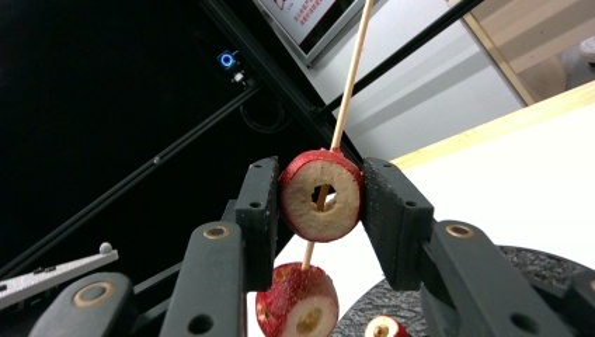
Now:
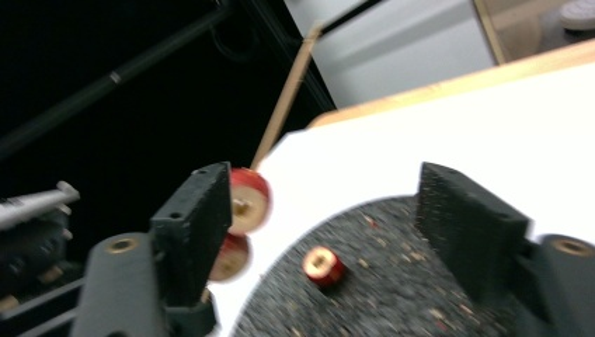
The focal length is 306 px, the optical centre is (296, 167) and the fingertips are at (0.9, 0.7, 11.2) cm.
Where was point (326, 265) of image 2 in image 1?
[389, 335]
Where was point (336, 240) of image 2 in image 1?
[397, 307]
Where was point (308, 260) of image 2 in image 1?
[368, 332]
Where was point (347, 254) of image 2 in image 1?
[411, 321]
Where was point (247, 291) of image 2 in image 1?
out of view
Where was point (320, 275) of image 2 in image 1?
out of view
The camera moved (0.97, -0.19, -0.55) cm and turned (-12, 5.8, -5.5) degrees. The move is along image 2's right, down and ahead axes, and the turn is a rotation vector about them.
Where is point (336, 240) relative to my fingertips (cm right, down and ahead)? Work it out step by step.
Match in image 1: (397, 307)
Lens distortion: small
Corrected for the turn = (397, 307) rotated by (12, -5.8, 5.5) degrees = (348, 240)
Shift in x = 348 − 336 = 12 px
Pixels from centre = 348 − 296 = 52 px
Depth = (focal length × move right − pixels from centre × move ahead) ÷ shift = (306 × 0.97 − 52 × (-0.55)) ÷ 12 = (296.82 − (-28.6)) ÷ 12 = 325.42 ÷ 12 = 27.1 cm
Right of the camera = (x − centre x) × depth ÷ focal length = (336 − 296) × 27.1 ÷ 306 = 3.5 cm
Down from the camera = (y − centre y) × depth ÷ focal length = (240 − 167) × 27.1 ÷ 306 = 6.5 cm
Offset = (right, down, depth) − fingertips = (3.5, 6.5, 27.1) − (0.9, 0.7, 11.2) = (2.6, 5.8, 15.9) cm
Between the fingers? no
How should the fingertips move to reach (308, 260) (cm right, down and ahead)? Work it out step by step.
Match in image 1: (368, 332)
Lens distortion: small
Corrected for the turn = (368, 332) rotated by (12, -5.8, 5.5) degrees = (320, 259)
Shift in x = 320 − 308 = 12 px
Pixels from centre = 320 − 296 = 24 px
Depth = (focal length × move right − pixels from centre × move ahead) ÷ shift = (306 × 0.97 − 24 × (-0.55)) ÷ 12 = (296.82 − (-13.2)) ÷ 12 = 310.02 ÷ 12 = 25.8 cm
Right of the camera = (x − centre x) × depth ÷ focal length = (308 − 296) × 25.8 ÷ 306 = 1.0 cm
Down from the camera = (y − centre y) × depth ÷ focal length = (260 − 167) × 25.8 ÷ 306 = 7.8 cm
Offset = (right, down, depth) − fingertips = (1.0, 7.8, 25.8) − (0.9, 0.7, 11.2) = (0.1, 7.1, 14.6) cm
Between the fingers? no
